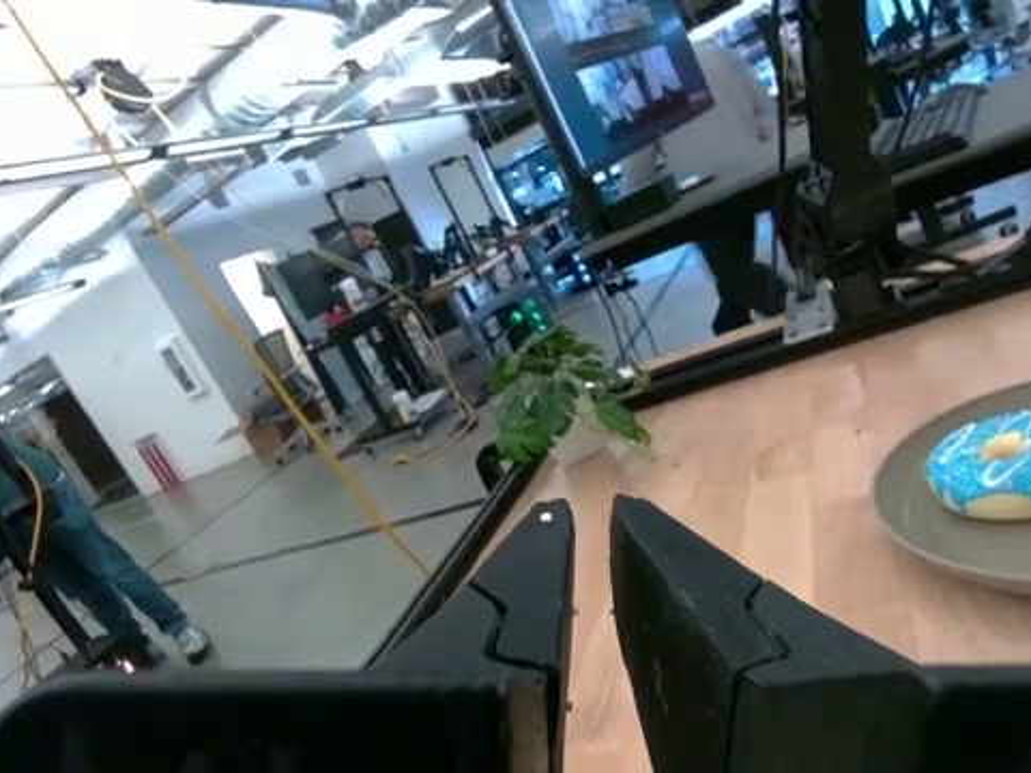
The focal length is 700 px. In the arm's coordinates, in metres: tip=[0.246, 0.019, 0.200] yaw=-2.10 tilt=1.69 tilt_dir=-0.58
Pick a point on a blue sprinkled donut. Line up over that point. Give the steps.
Blue sprinkled donut: at (1017, 469)
Where the gripper would land: below the image
Offset right in the image ≈ 0.197 m
Offset up in the image ≈ 0.246 m
Image right, in the arm's axes = (cos(yaw), sin(yaw)) = (cos(-2.10), sin(-2.10)) = (-0.505, -0.863)
Image up, in the arm's axes = (-sin(yaw), cos(yaw)) = (0.863, -0.505)
Move = offset right × image right + offset up × image up = 0.197 × (-0.505, -0.863) + 0.246 × (0.863, -0.505) = (0.113, -0.294) m
Target = tip + move = (0.246, 0.019) + (0.113, -0.294) = (0.359, -0.275) m
Distance to move = √(0.113² + (-0.294)²) = 0.315 m
Lined up to begin with (within 0.02 m)? 0.315 ≥ 0.02, so no
